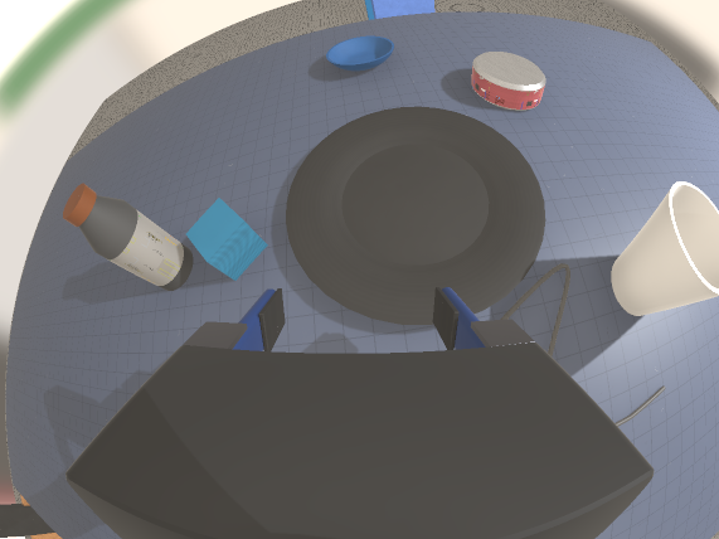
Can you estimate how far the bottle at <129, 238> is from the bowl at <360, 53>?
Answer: 36.8cm
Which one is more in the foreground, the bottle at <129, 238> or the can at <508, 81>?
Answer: the bottle
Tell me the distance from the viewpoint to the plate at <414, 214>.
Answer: 22.5cm
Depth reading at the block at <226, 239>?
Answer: 20.2cm
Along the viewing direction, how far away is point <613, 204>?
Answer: 19.9cm
